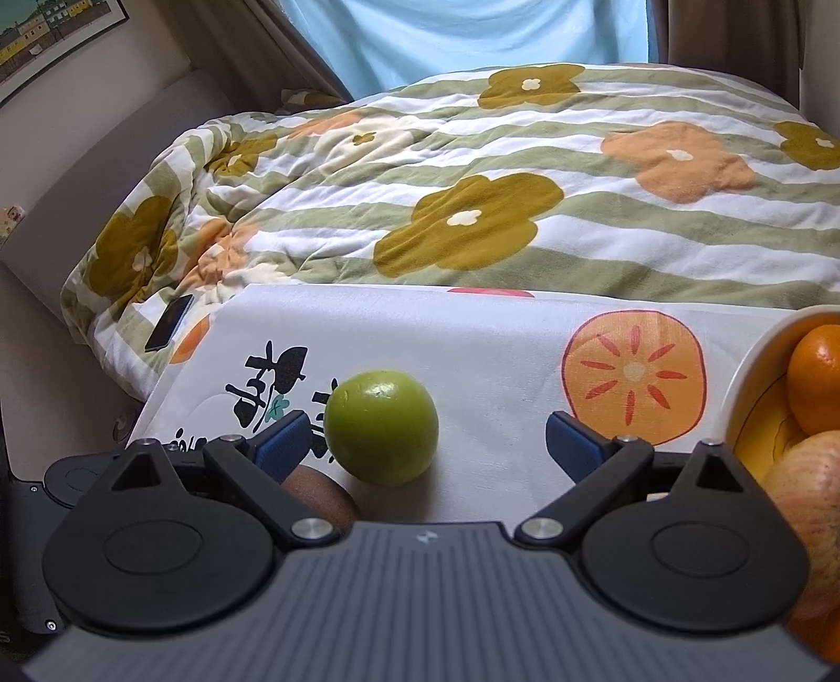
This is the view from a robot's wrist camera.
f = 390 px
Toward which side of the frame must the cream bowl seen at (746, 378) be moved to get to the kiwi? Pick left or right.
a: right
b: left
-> b
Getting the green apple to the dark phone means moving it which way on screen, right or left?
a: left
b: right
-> a
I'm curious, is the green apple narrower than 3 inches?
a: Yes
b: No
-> a
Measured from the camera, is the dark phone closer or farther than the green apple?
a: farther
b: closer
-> a
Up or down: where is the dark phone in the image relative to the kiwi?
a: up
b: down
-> a
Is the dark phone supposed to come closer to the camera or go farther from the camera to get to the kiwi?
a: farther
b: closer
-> b
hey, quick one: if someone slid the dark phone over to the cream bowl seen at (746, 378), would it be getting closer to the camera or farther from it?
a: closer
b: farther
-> a
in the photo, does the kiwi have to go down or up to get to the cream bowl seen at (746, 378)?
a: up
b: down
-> a
